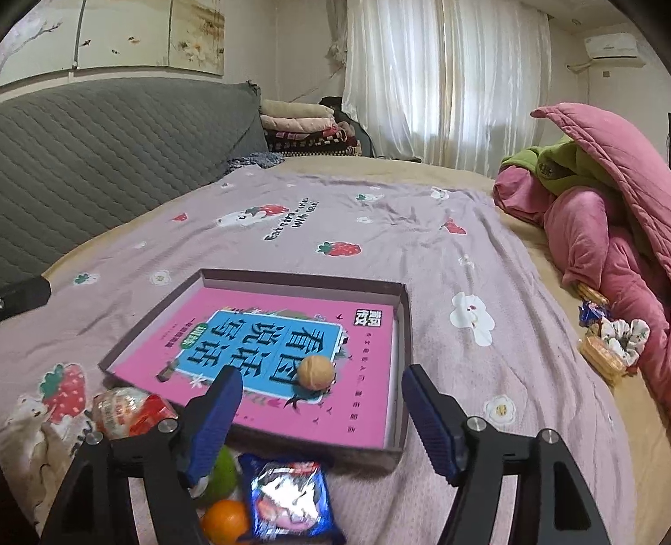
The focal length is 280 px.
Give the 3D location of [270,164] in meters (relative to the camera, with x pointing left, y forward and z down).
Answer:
(0.344, 1.383, -0.590)

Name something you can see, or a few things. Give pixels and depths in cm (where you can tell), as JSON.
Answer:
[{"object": "pink book", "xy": [281, 363], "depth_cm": 25.6}, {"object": "pink quilt", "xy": [617, 235]}, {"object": "green fruit", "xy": [223, 477], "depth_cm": 13.9}, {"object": "shallow box", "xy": [405, 325]}, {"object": "walnut", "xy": [316, 372], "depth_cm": 21.6}, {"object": "blue snack packet", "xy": [288, 504], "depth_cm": 12.0}]

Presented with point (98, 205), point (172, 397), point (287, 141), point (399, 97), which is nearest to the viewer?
point (172, 397)

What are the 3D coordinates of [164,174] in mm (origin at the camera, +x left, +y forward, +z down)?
(667, 889, -408)

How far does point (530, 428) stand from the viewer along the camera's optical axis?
0.177 m

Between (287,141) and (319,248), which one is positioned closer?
(319,248)

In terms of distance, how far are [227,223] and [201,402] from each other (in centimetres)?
56.7

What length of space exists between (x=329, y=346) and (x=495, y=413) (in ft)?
0.602

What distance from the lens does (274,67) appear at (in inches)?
83.64

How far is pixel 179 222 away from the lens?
2.008 ft

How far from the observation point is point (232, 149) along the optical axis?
134.3 cm

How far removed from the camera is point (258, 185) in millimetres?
883

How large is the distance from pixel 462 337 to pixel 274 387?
0.213 meters

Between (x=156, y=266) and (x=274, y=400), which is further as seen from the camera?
(x=156, y=266)

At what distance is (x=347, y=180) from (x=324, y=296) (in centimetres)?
63.2

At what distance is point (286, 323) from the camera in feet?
1.030

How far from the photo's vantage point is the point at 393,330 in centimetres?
29.8

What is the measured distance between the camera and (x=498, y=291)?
0.370 meters
